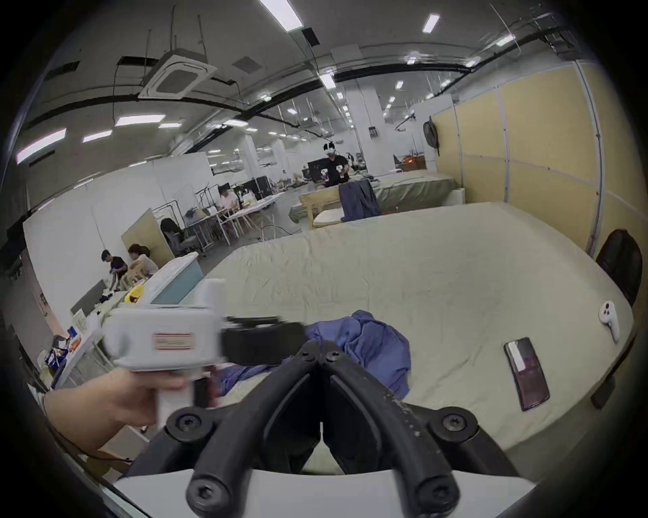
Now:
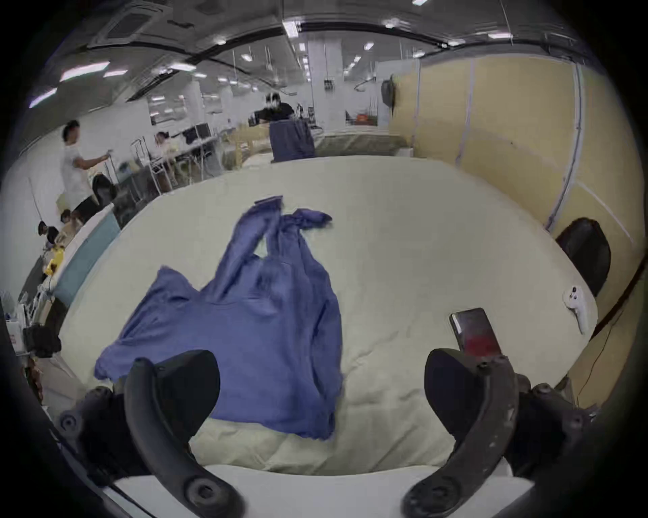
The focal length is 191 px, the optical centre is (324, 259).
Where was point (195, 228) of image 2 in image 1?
[291, 284]
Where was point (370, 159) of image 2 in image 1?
[431, 212]
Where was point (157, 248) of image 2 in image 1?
[255, 299]
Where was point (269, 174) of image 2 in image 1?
[347, 235]
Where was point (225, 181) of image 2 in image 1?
[306, 240]
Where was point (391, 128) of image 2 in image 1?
[439, 170]
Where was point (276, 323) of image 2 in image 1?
[383, 361]
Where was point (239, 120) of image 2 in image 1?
[293, 170]
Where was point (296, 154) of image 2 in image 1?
[364, 213]
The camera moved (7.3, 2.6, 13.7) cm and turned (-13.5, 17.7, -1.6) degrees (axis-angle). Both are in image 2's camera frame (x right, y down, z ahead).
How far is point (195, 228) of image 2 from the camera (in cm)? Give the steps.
Match in image 1: (291, 284)
Lens distortion: too large to triangulate
Estimated depth ≈ 53.6 cm
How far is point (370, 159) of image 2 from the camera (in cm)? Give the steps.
Match in image 1: (431, 212)
Lens distortion: too large to triangulate
Estimated depth ≈ 91.8 cm
